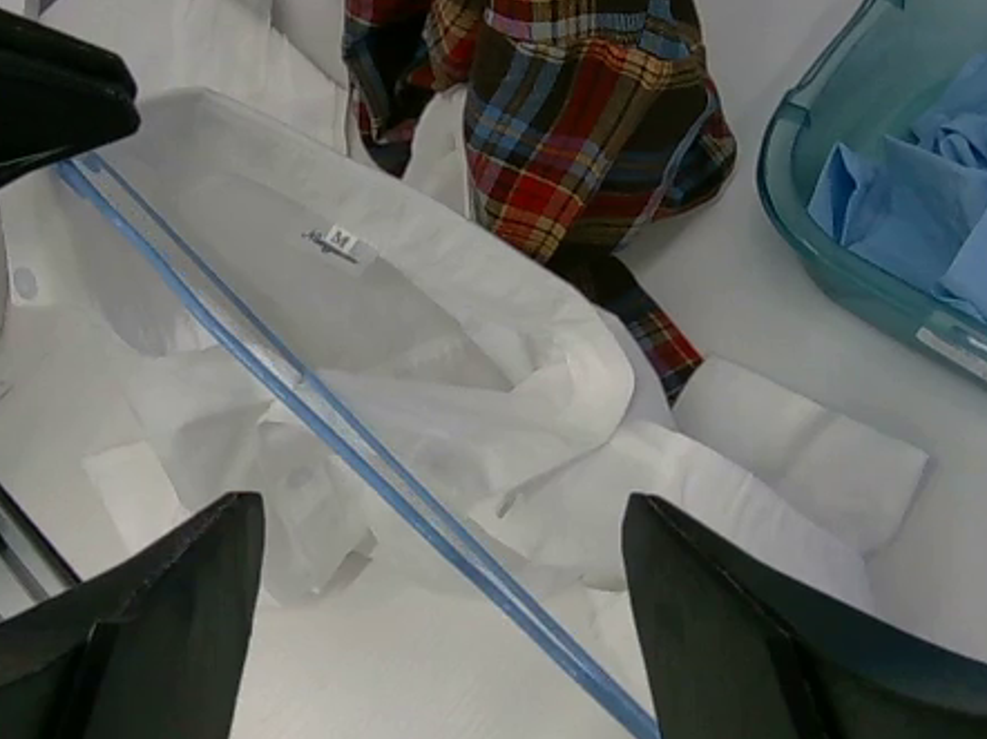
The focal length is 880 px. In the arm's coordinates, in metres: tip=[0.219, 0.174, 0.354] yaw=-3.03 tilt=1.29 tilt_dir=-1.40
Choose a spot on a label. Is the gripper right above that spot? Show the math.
Label: at (963, 358)
Where the gripper would land: (574, 650)
Error right in the picture ≈ 0.208 m
Error up in the picture ≈ 0.132 m
Picture right, in the arm's axes = (cos(yaw), sin(yaw)) = (cos(-3.03), sin(-3.03)) = (-0.994, -0.111)
Picture up, in the arm's axes = (-sin(yaw), cos(yaw)) = (0.111, -0.994)
Move = error right × picture right + error up × picture up = 0.208 × (-0.994, -0.111) + 0.132 × (0.111, -0.994) = (-0.192, -0.154) m
Target = tip + move = (0.219, 0.174) + (-0.192, -0.154) = (0.027, 0.020) m
Length of the move = √((-0.192)² + (-0.154)²) = 0.246 m
Lined up (within 0.02 m)? 0.246 ≥ 0.02, so no
